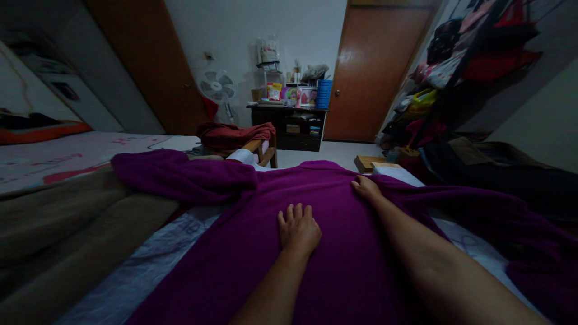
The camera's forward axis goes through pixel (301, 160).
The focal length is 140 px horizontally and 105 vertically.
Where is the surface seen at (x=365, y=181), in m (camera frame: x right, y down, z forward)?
(0.221, 0.096, 0.482)

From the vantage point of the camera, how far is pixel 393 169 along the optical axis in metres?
0.580

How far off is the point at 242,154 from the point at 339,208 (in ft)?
1.336

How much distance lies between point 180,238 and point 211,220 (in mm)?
74

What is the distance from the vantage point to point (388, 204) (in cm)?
36.6

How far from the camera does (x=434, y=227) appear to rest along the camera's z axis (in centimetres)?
30.6

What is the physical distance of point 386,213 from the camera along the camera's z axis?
341 mm

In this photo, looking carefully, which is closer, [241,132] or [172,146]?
[241,132]

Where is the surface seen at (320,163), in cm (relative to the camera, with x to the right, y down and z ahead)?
(8.7, 2.0, 61.4)

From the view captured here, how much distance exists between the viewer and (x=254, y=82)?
1.589 meters

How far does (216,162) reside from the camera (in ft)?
1.186

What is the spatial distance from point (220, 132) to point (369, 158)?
103.9 centimetres

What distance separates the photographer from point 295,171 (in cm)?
55.4

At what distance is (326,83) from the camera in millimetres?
1369

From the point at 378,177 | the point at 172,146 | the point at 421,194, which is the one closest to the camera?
the point at 421,194

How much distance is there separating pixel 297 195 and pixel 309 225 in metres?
0.144

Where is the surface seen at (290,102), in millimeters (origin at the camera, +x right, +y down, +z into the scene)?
(-112, -861, 1559)

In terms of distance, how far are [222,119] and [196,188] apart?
2309 mm

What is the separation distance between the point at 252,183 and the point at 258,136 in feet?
1.260

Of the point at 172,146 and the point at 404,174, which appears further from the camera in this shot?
the point at 172,146

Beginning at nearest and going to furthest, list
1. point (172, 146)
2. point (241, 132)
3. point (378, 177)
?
1. point (378, 177)
2. point (241, 132)
3. point (172, 146)

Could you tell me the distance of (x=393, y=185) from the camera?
468 millimetres
